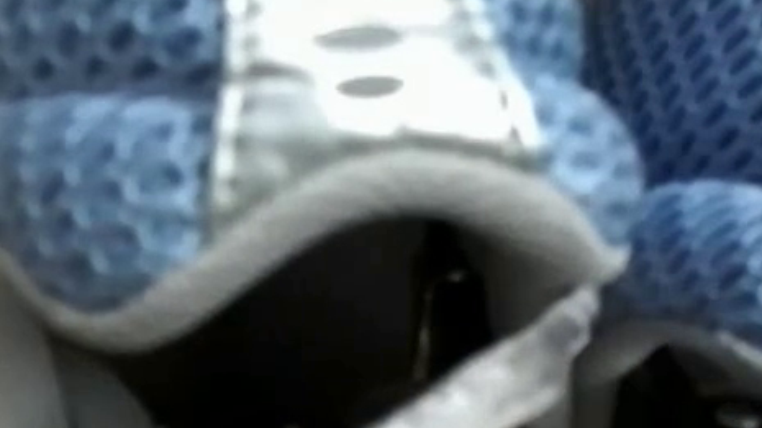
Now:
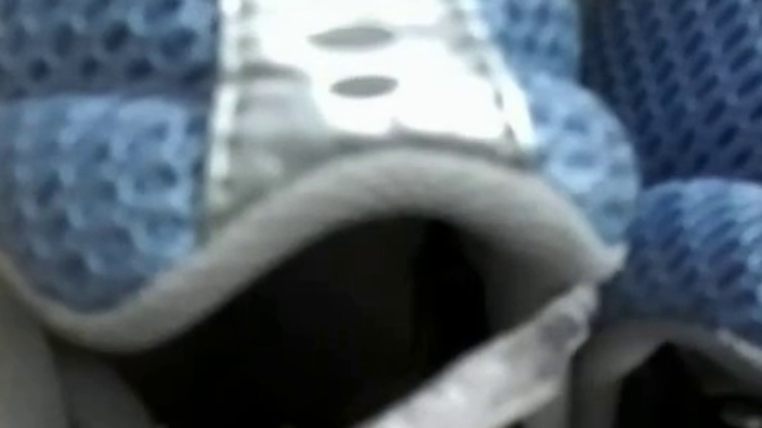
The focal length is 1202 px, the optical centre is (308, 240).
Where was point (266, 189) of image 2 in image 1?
moved
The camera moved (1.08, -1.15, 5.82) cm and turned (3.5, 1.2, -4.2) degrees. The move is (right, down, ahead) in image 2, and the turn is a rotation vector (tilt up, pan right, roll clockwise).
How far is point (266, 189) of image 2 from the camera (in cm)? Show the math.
Same point in image 1: it moved, so can't triangulate
Depth ≈ 9.0 cm
